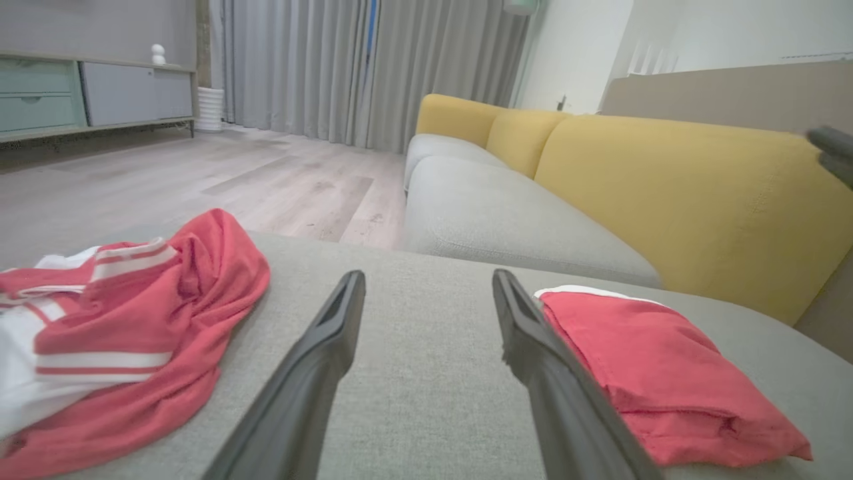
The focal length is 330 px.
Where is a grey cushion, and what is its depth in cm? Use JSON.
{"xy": [484, 217], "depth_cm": 75.2}
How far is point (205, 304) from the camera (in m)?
0.23
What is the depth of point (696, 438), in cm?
21.9
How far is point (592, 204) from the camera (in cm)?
111.8
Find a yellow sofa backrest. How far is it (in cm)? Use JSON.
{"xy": [715, 195], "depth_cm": 67.7}
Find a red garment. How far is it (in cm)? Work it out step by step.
Pixel: (167, 297)
Edge pixels: (98, 250), (154, 439)
Span in pixels = sqrt((154 - 98)^2 + (439 - 250)^2) = 197 px
Physical span ≈ 11.3 cm
Depth = focal length * physical span / span in pixels = 330 * 11.3 / 197 = 18.9 cm
